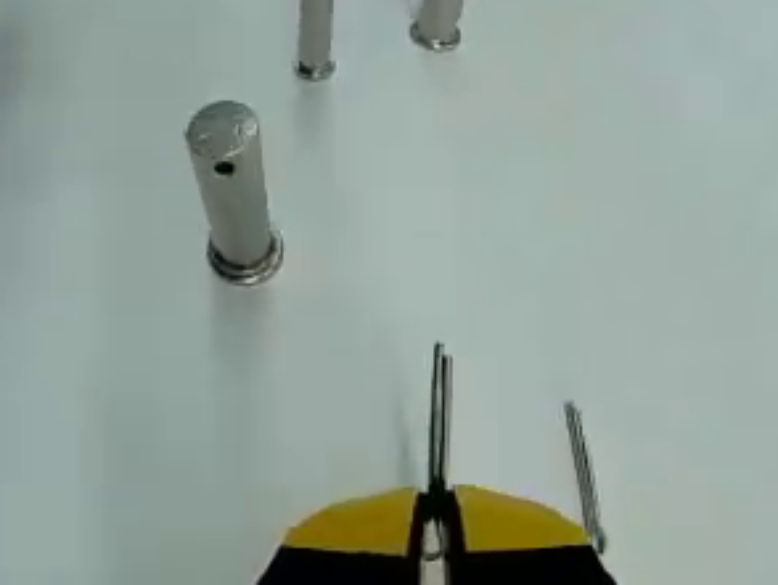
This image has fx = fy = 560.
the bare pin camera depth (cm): 14.7
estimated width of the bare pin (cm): 1.9
